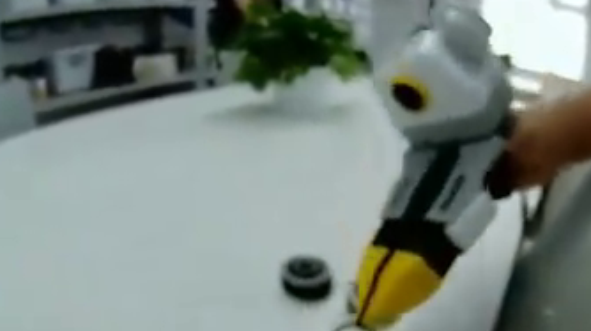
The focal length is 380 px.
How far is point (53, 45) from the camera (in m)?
2.052
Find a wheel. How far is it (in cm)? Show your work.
Position in the image: (307, 277)
Endpoints: (282, 278), (331, 278)
Size in pixels = 331 - 282 = 49 px
Physical size: about 4.0 cm
Distance = focal length * physical size / size in pixels = 380 * 4.0 / 49 = 31.0 cm
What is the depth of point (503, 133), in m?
0.200
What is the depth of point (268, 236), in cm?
40.0
